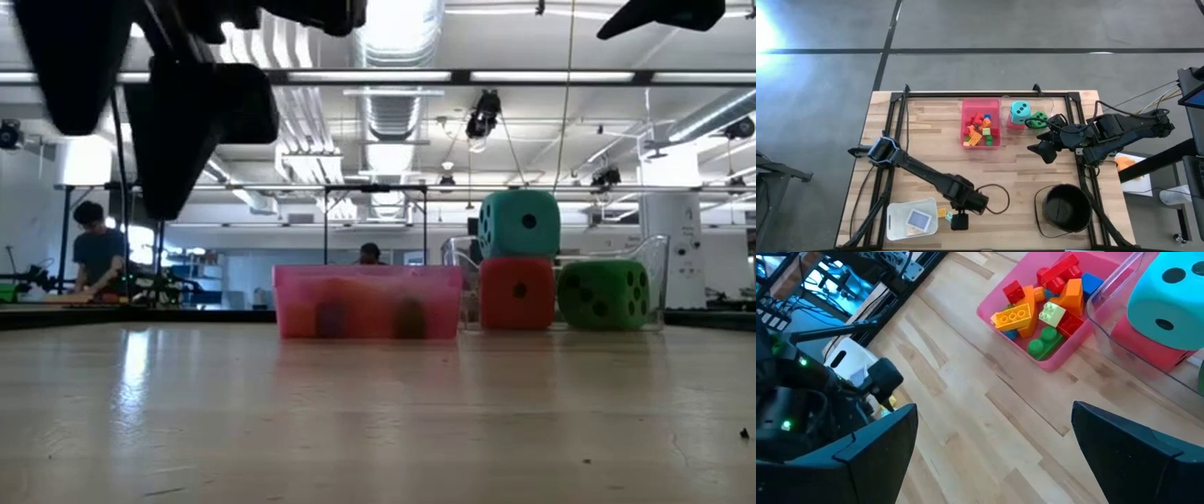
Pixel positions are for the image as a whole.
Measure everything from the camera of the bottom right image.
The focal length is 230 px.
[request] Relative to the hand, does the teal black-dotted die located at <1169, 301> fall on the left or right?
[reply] Right
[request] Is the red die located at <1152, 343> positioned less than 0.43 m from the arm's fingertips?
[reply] Yep
